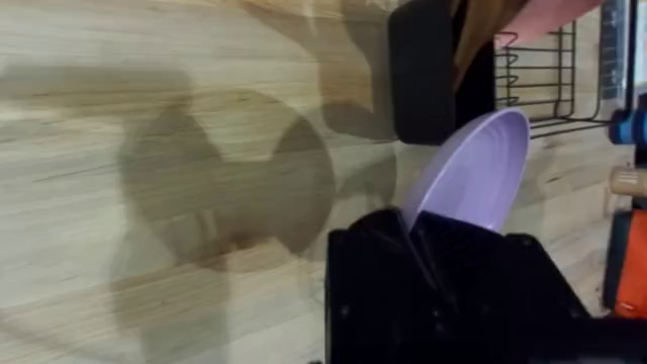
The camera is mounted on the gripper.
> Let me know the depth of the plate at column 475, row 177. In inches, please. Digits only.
9.6
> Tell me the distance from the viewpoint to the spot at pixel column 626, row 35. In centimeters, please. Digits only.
67.6
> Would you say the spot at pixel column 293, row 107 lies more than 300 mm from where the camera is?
yes
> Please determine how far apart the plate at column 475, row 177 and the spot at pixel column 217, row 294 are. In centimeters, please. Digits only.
26.1
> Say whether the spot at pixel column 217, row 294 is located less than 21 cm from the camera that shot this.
no
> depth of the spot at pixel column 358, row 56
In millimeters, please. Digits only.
413
